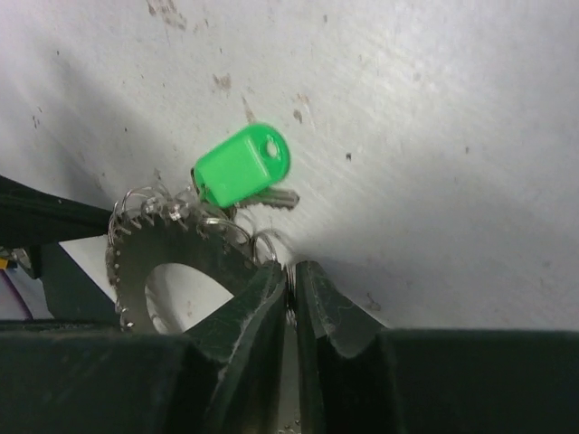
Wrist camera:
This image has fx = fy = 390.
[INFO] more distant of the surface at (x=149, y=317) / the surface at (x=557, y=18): the surface at (x=149, y=317)
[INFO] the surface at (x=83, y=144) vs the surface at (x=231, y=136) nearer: the surface at (x=231, y=136)
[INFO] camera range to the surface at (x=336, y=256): 0.14 m
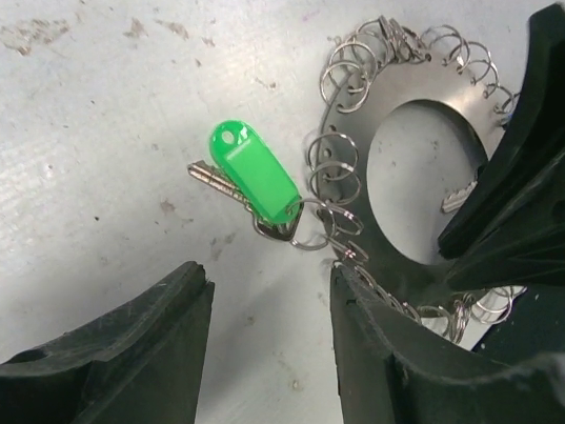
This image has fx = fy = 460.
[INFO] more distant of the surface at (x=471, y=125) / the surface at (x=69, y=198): the surface at (x=471, y=125)
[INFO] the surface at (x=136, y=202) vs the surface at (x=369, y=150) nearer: the surface at (x=136, y=202)
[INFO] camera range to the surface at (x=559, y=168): 0.16 m
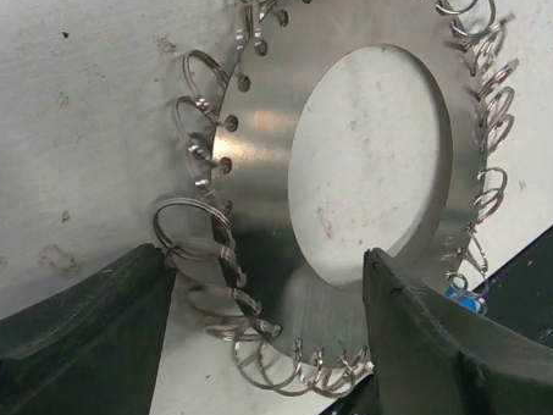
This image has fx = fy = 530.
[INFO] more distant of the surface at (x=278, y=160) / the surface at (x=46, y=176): the surface at (x=278, y=160)
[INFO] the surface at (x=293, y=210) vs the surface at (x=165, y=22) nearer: the surface at (x=165, y=22)
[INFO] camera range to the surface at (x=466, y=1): 0.21 m
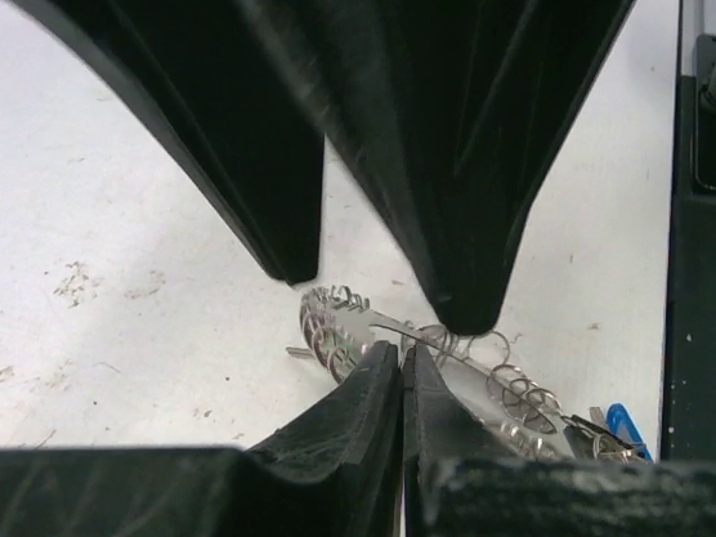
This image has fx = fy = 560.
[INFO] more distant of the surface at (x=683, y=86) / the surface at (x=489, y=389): the surface at (x=683, y=86)
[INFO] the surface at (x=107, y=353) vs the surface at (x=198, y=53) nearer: the surface at (x=198, y=53)
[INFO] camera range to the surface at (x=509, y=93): 0.10 m
